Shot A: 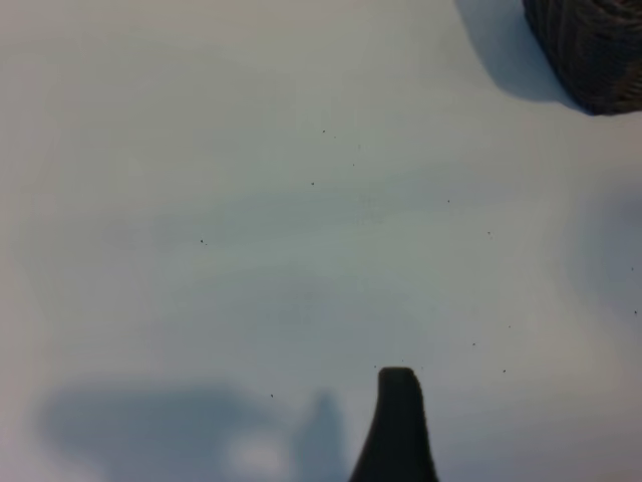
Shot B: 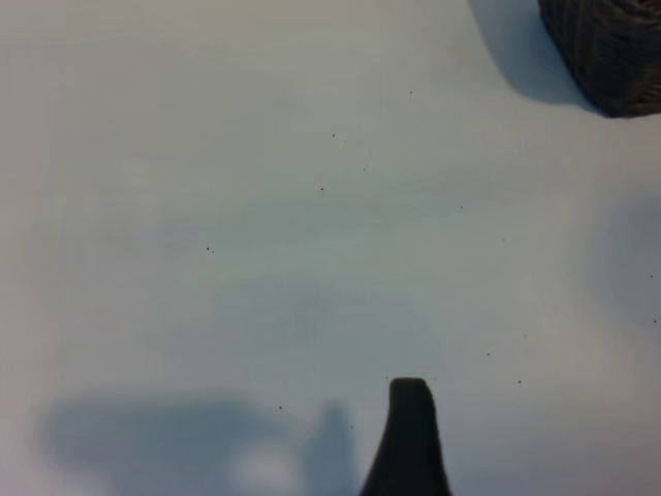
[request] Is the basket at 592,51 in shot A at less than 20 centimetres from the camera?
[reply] no
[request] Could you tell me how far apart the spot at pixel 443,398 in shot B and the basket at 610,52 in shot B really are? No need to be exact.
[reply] 28 centimetres or so.
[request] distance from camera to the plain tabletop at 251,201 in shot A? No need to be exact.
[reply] It's 40 centimetres away.
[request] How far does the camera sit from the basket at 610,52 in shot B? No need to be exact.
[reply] About 40 centimetres from the camera.
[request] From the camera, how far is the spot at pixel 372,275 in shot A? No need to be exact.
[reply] It's 37 centimetres away.
